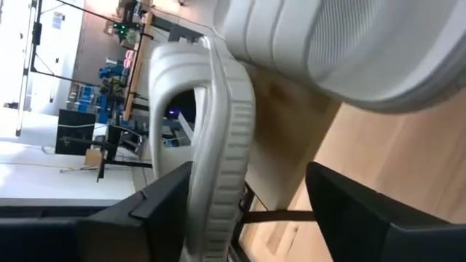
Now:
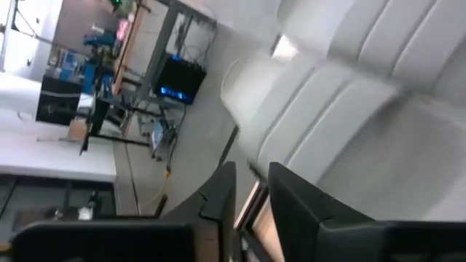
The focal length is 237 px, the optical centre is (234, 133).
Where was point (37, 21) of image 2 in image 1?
[56, 61]
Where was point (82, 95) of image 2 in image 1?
[96, 124]
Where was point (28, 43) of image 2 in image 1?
[50, 82]
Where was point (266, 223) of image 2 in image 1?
[249, 237]
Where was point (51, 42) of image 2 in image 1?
[70, 79]
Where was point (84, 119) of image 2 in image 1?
[99, 147]
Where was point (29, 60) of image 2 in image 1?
[51, 97]
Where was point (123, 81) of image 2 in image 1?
[133, 106]
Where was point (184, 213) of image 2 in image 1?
on the gripper
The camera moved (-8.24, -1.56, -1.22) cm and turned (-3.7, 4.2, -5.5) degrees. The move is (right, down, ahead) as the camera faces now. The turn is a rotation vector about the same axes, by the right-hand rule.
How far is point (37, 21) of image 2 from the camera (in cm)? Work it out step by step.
Match in image 1: (56, 61)
Lens distortion: small
Corrected for the turn = (56, 61) rotated by (3.7, -4.2, 5.5) degrees = (31, 20)
Parallax in x = 31 - 37 = -6 px, too small to triangulate
Depth ~ 326.3 cm
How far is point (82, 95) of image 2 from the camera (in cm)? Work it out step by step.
Match in image 1: (96, 124)
Lens distortion: small
Corrected for the turn = (96, 124) rotated by (3.7, -4.2, 5.5) degrees = (73, 93)
Parallax in x = 73 - 82 = -9 px, too small to triangulate
Depth ~ 252.5 cm
